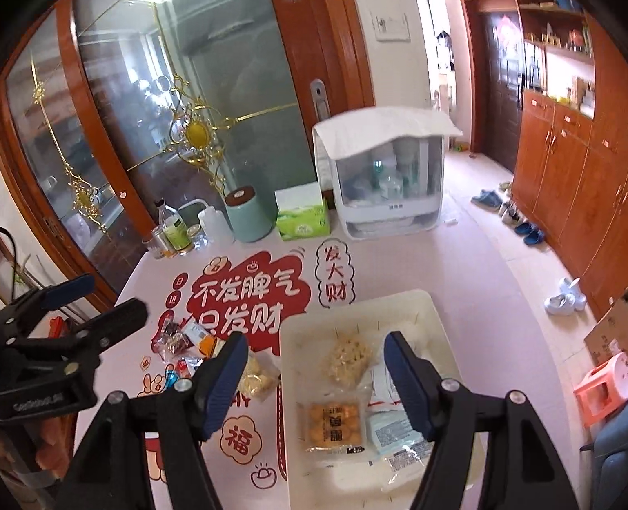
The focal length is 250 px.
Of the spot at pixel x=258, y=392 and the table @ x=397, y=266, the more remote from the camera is the table @ x=397, y=266.
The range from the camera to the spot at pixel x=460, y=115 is 91.9 inches.
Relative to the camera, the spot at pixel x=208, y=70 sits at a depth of 18.7 inches.
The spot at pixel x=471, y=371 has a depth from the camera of 12.8 inches.
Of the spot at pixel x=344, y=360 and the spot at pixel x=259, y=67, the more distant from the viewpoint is the spot at pixel x=259, y=67.
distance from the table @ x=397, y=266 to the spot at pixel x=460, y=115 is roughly 117.9 inches
